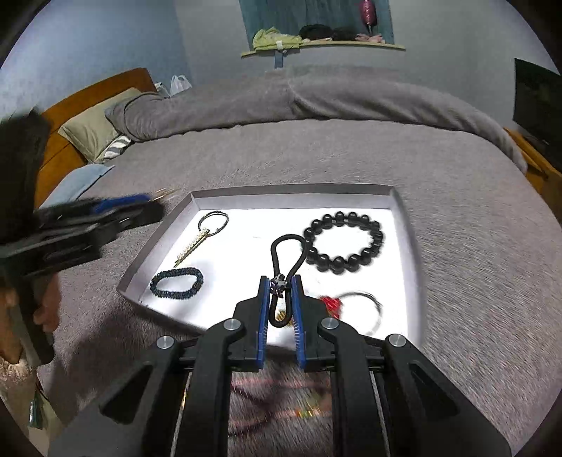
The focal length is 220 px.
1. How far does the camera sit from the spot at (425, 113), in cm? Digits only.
43.8
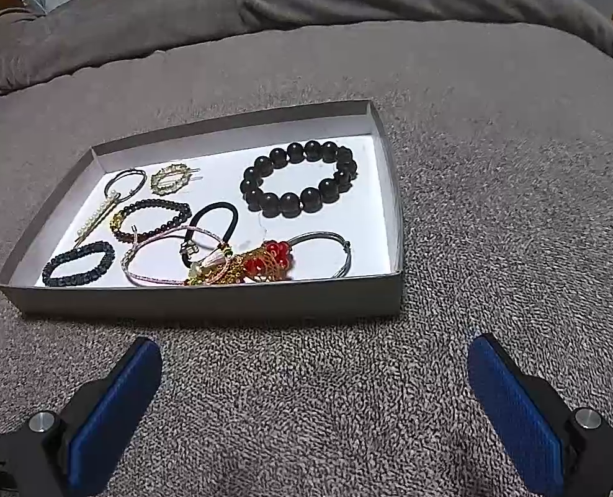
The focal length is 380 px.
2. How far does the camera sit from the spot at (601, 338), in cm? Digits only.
16.0
